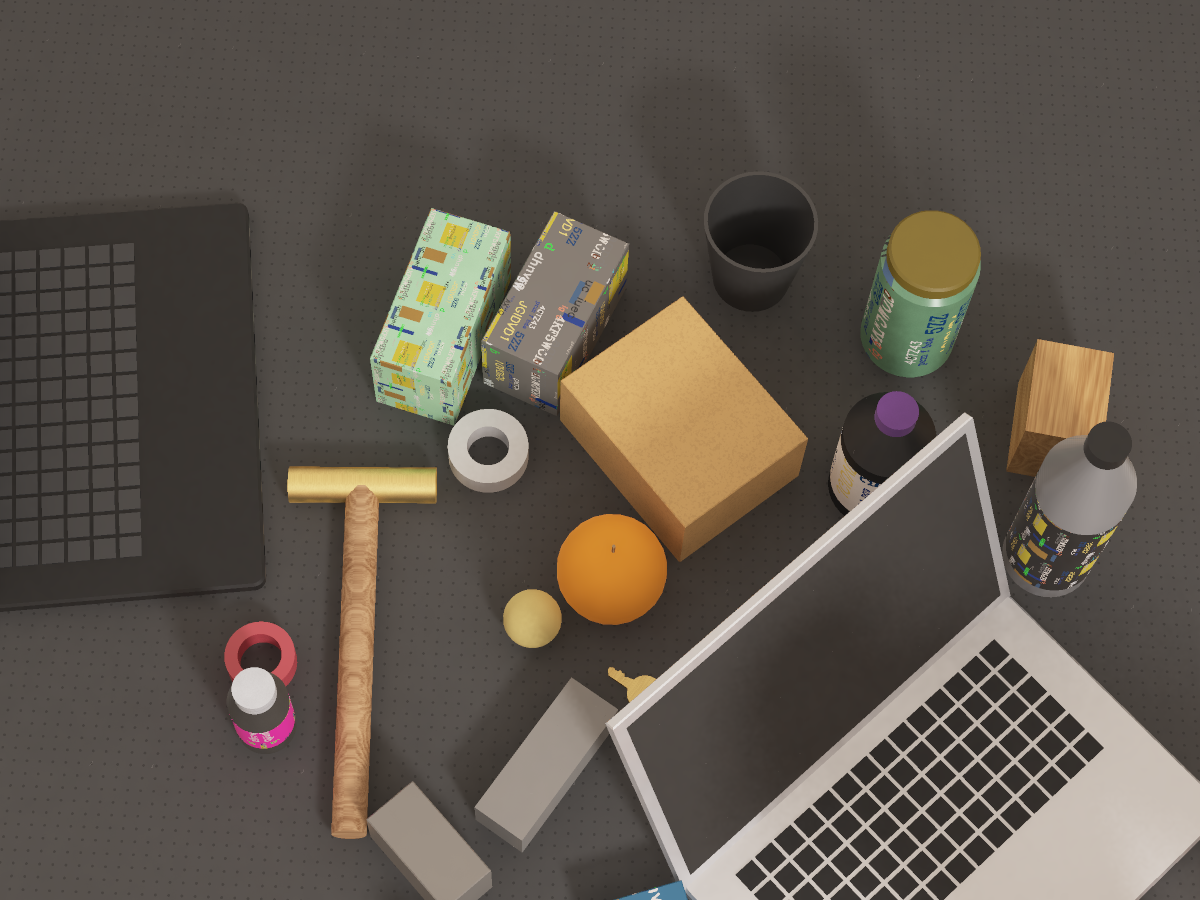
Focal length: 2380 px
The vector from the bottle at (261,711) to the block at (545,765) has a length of 0.20 metres.
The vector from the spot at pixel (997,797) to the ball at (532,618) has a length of 0.36 metres.
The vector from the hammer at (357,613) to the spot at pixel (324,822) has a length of 0.15 metres.
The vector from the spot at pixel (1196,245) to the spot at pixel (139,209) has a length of 0.84 metres.
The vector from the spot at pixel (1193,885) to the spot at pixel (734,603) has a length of 0.39 metres.
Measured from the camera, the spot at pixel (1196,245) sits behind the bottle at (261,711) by 0.25 metres.
